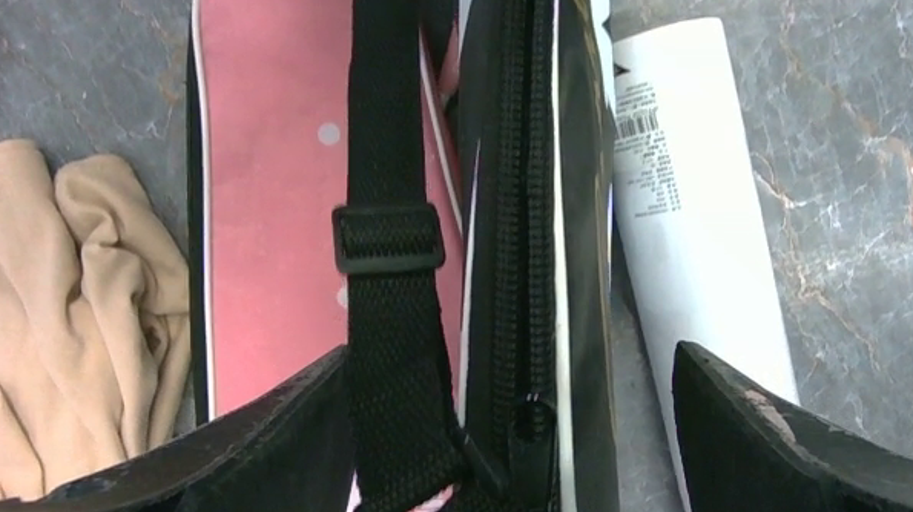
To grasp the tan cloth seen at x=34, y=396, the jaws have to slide left.
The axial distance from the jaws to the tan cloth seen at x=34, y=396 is 0.079 metres.
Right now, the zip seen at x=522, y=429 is 0.043 metres from the gripper tips.
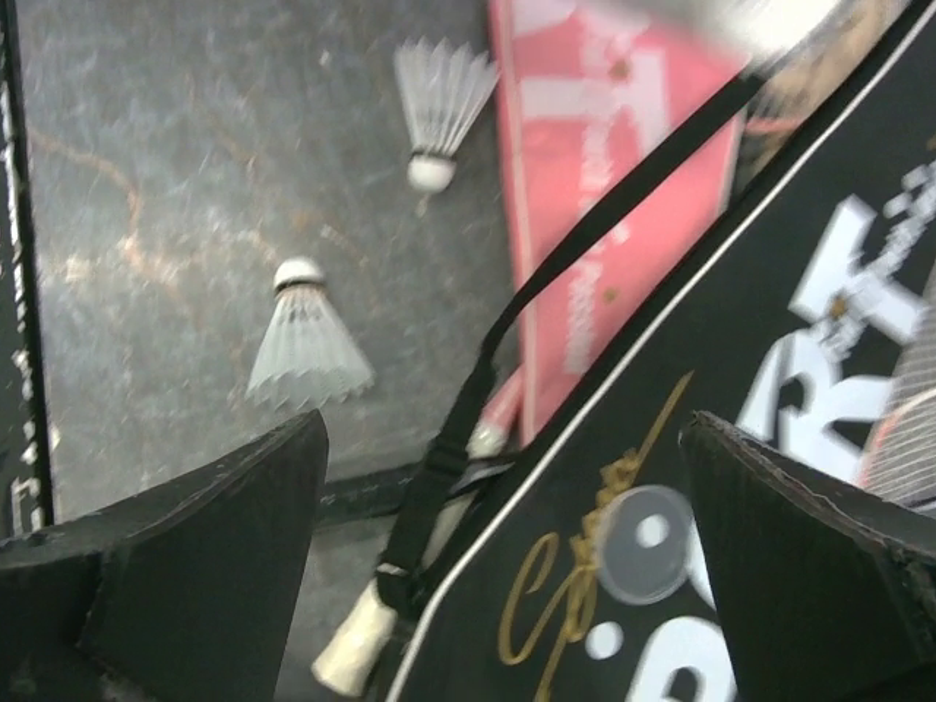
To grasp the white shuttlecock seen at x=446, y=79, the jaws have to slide left.
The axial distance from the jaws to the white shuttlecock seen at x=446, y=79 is 0.268 metres.
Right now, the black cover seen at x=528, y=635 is 0.226 metres from the gripper tips.
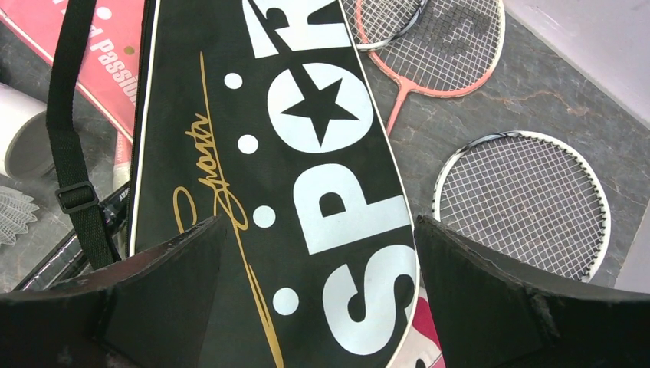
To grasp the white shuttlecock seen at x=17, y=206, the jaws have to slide left.
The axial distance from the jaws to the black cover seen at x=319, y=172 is 0.120 metres.
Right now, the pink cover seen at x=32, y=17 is 0.329 metres from the gripper tips.
